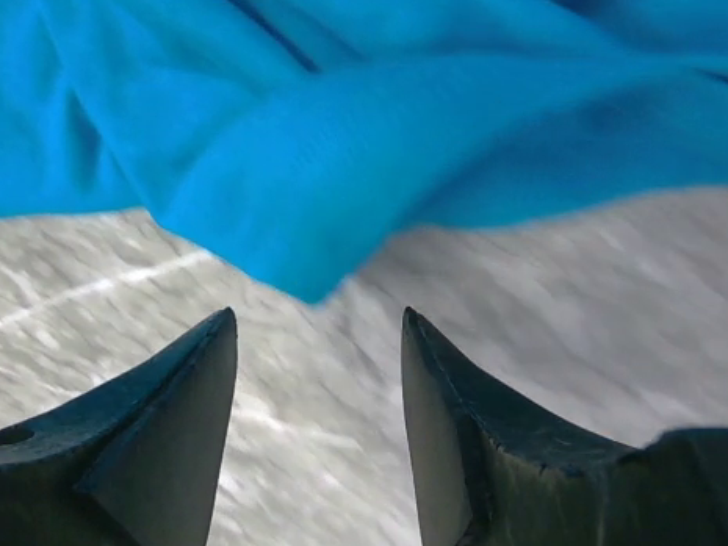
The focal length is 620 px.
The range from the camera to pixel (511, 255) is 0.17 metres.
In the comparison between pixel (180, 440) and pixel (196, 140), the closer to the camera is pixel (180, 440).
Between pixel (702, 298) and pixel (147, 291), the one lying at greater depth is pixel (147, 291).
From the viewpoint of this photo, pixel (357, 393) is 0.21 metres away.
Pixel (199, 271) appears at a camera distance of 0.19 metres.
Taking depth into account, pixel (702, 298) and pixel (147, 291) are 0.17 metres apart.
